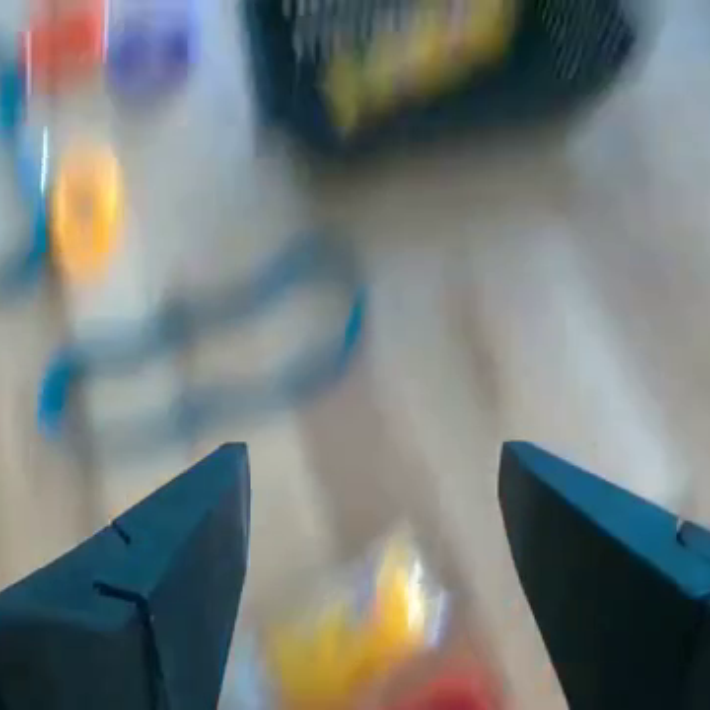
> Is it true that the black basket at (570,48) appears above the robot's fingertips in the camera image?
yes
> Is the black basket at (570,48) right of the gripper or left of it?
right
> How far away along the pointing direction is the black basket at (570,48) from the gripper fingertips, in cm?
22.3 cm
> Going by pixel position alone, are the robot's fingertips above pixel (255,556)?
yes
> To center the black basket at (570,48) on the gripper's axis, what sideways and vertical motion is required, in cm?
right: 10.0 cm and up: 8.5 cm
